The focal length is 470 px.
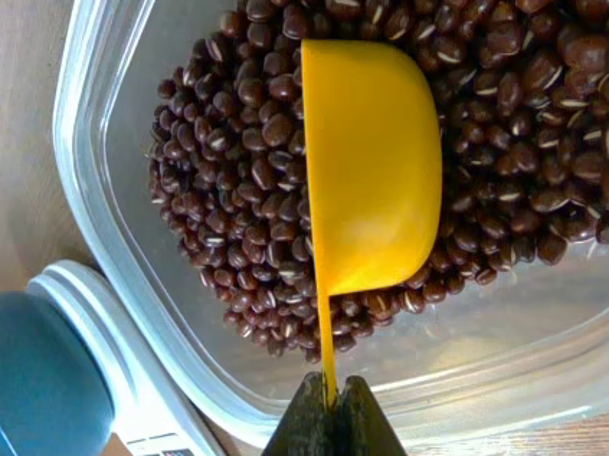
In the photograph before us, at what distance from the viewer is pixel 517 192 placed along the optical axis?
96 mm

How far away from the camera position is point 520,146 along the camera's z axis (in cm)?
9.3

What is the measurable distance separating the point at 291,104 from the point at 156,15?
0.038 m

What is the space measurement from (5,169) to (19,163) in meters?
0.046

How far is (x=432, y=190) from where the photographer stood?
10.0cm

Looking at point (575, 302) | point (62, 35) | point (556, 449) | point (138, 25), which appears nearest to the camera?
point (138, 25)

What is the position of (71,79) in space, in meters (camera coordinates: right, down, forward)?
(-0.061, -0.039, 0.127)

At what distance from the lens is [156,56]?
0.417ft

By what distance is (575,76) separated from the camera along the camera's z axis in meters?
0.083

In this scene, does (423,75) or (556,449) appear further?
(556,449)

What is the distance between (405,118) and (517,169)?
2.6 centimetres

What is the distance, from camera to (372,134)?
9.5 centimetres

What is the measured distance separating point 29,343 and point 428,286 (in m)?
0.302

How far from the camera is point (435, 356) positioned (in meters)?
0.180

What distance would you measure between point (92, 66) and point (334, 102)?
69 mm

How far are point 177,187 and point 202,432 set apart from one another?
0.255 metres

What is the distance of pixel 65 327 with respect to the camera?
34.6 cm

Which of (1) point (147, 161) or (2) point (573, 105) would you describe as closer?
(2) point (573, 105)

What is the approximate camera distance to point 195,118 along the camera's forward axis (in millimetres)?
136

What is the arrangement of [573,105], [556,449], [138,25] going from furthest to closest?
[556,449], [138,25], [573,105]

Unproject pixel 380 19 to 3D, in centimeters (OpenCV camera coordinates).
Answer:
(1.7, -4.5, 10.0)

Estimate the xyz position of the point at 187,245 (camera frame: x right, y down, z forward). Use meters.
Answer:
(-0.039, 0.006, 0.161)

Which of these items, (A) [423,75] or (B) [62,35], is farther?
(B) [62,35]
